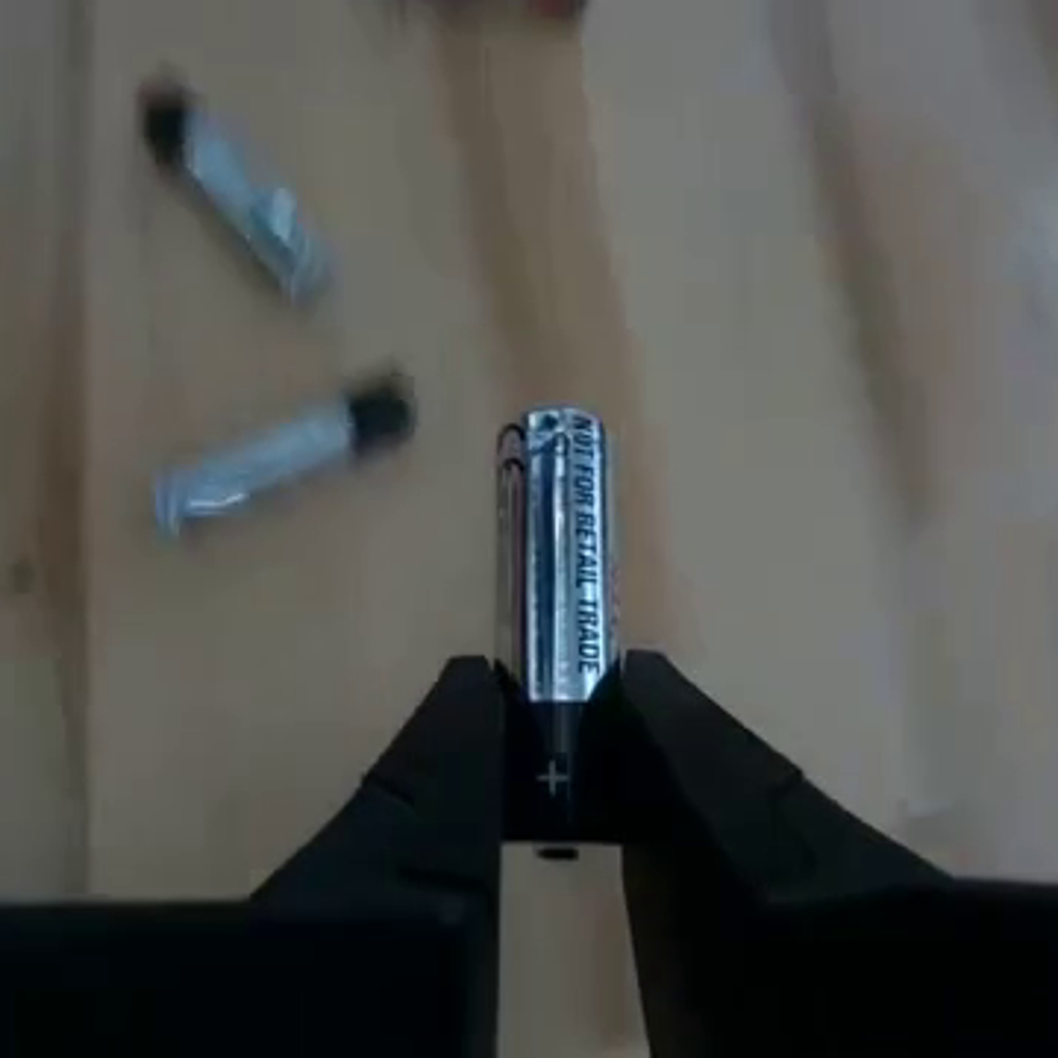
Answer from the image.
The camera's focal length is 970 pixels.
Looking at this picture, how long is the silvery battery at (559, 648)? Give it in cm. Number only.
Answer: 3.4
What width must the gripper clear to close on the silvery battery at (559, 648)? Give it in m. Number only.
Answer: 0.012
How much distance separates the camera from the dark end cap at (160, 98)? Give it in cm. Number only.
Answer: 16.5
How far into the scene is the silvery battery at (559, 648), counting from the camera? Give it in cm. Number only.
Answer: 10.3
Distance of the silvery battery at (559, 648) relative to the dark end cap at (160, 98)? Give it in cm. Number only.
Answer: 12.3
